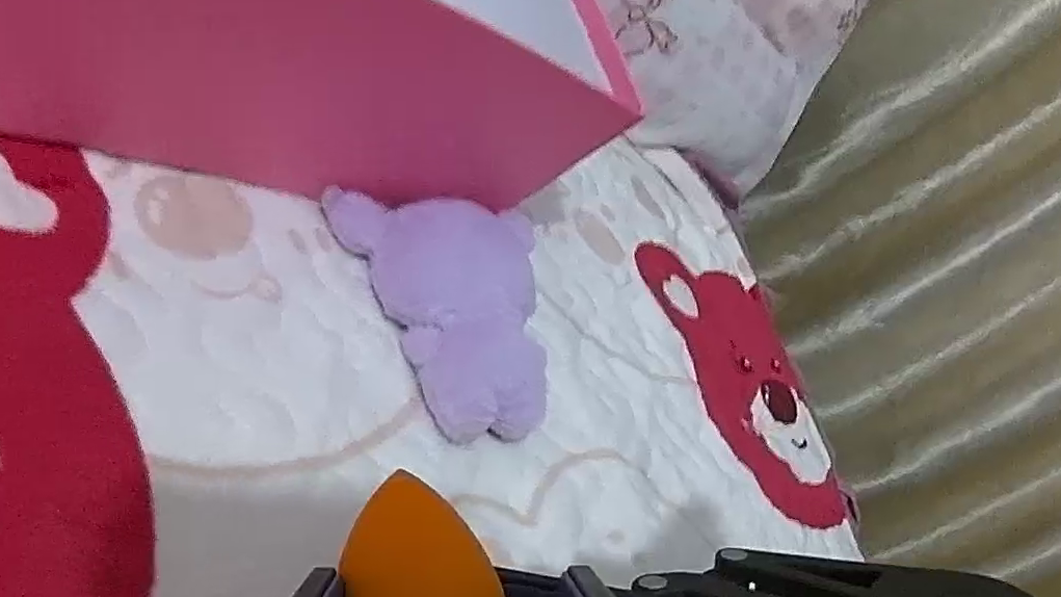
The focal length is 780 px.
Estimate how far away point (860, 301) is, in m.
0.794
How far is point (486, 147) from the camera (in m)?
0.297
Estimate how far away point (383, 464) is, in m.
0.274
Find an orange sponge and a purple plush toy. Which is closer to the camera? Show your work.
Orange sponge: at (423, 589), depth ≈ 14.7 cm
Purple plush toy: at (451, 274), depth ≈ 29.9 cm
Comparison: 14.7 < 29.9
Closer: orange sponge
